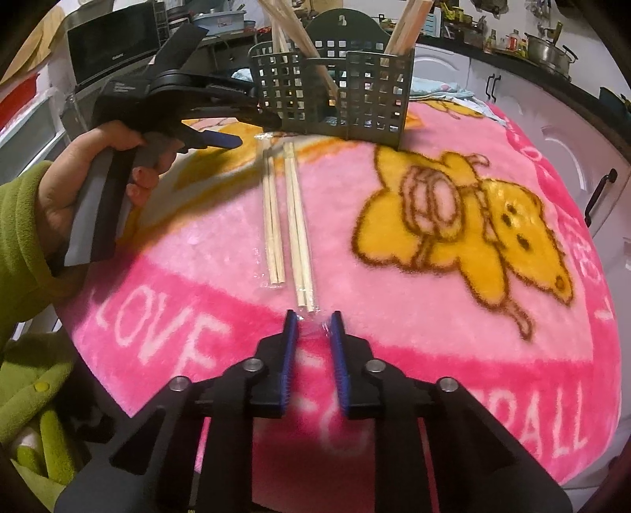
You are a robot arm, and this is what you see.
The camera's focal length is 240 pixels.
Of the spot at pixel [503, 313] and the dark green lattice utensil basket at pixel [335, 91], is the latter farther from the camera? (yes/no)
yes
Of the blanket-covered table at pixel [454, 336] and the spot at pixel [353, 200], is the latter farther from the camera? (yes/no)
yes
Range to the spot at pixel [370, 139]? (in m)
roughly 0.238 metres
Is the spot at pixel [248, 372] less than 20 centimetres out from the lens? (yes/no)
yes
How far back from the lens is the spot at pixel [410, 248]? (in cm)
roughly 15.1 centimetres
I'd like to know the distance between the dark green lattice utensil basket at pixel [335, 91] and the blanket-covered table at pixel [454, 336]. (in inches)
roughly 9.5 inches
